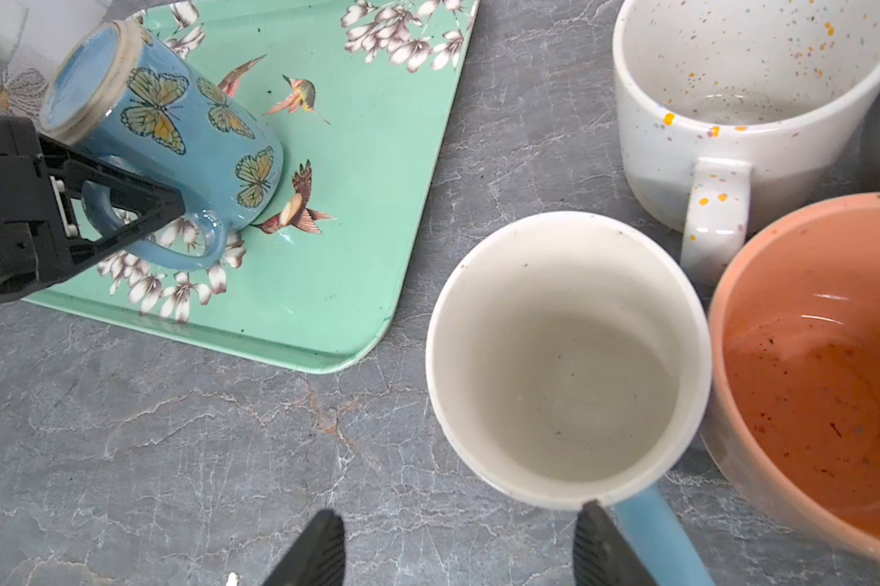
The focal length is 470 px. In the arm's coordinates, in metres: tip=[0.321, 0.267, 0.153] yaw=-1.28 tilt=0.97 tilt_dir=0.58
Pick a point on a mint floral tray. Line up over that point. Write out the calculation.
Mint floral tray: pixel (351, 215)
Spot straight below the gripper: (571, 518)
Error right in the image ≈ -0.125 m
Error up in the image ≈ 0.173 m
Image right, in the arm's axes = (cos(yaw), sin(yaw)) = (cos(-1.28), sin(-1.28)) = (0.287, -0.958)
Image up, in the arm's axes = (-sin(yaw), cos(yaw)) = (0.958, 0.287)
Move = error right × image right + error up × image up = -0.125 × (0.287, -0.958) + 0.173 × (0.958, 0.287) = (0.130, 0.169) m
Target = tip + move = (0.321, 0.267) + (0.130, 0.169) = (0.451, 0.436) m
Length of the move = √(0.130² + 0.169²) = 0.213 m
Lined up to begin with (within 0.02 m)? 0.213 ≥ 0.02, so no
